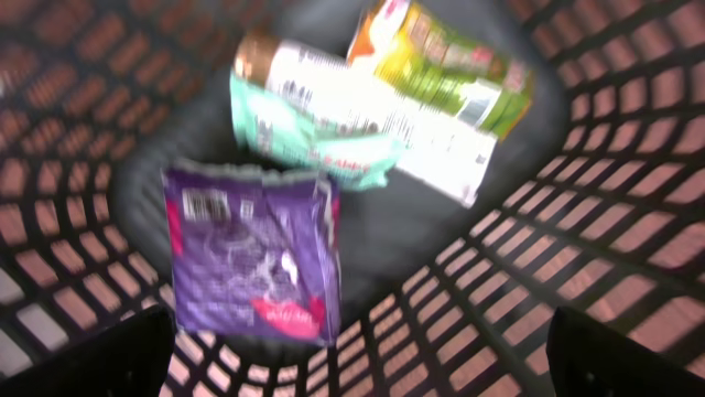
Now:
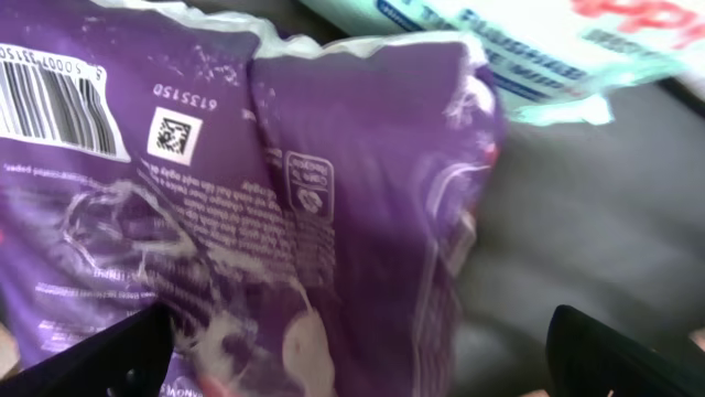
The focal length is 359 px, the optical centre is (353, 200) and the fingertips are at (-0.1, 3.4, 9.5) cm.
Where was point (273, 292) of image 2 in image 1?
[278, 247]
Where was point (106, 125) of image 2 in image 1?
[224, 210]
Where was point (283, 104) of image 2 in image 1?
[268, 196]
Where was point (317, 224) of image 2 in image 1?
[286, 229]
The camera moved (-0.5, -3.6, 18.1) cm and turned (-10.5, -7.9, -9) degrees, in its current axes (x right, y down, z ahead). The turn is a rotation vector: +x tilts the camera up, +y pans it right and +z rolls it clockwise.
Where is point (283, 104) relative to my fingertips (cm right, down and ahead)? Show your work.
Match in image 1: (268, 196)
Lens distortion: small
Without the rotation = (268, 196) rotated by (10.5, 7.9, 9) degrees = (324, 121)
Shift in x = 324 - 283 = 41 px
Pixels from centre = 324 - 353 = -29 px
Depth = (focal length * move right - pixels from centre * move ahead) / shift = (359 * (-0.5) - (-29) * 18.1) / 41 = (-179.5 - (-524.9)) / 41 = 345.4 / 41 = 8.4 cm
Right of the camera = (x - centre x) * depth / focal length = (283 - 353) * 8.4 / 359 = -1.6 cm
Down from the camera = (y - centre y) * depth / focal length = (104 - 200) * 8.4 / 359 = -2.2 cm
Offset = (right, down, depth) - fingertips = (-1.6, -2.2, 8.4) - (-0.1, 3.4, 9.5) = (-1.5, -5.6, -1.1) cm
If I closed now, would that point be between the fingertips? no
